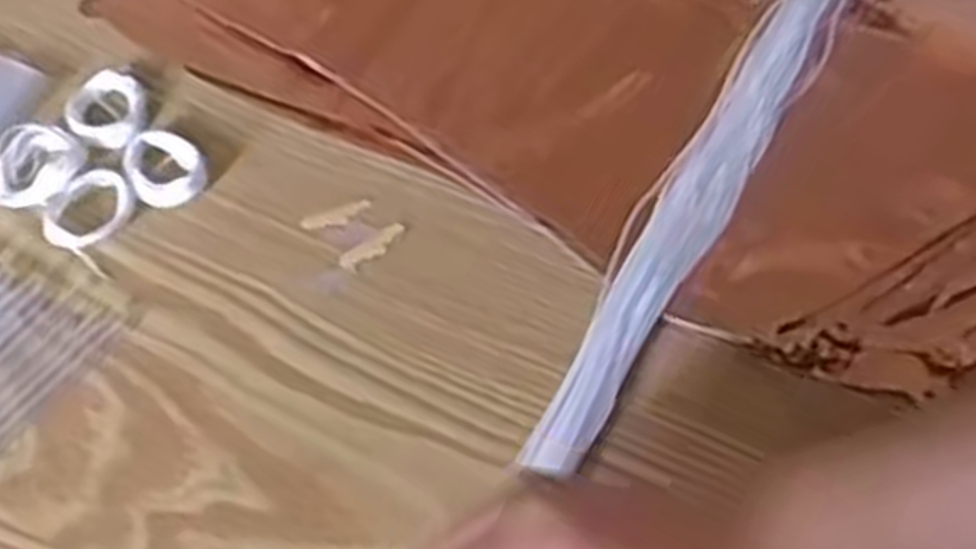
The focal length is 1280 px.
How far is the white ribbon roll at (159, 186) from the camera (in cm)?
50.3
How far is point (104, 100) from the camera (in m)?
0.516
